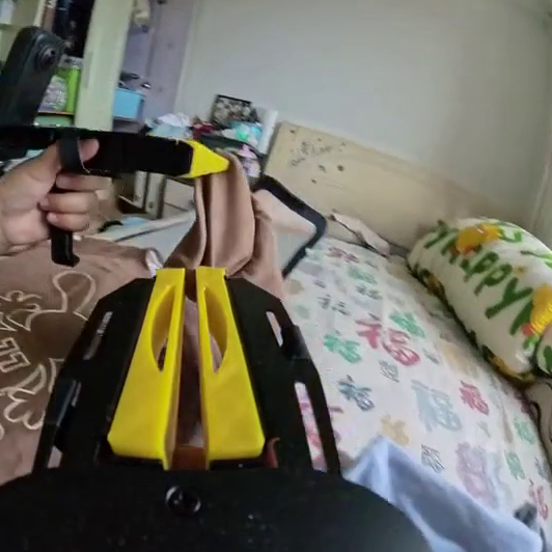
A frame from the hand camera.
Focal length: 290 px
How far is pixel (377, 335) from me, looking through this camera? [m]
0.903
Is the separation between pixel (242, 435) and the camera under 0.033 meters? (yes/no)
No.
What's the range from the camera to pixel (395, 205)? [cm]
222.5
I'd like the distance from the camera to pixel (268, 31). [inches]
83.0
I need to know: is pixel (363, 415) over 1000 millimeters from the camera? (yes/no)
No.
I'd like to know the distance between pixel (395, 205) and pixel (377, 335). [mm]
1626
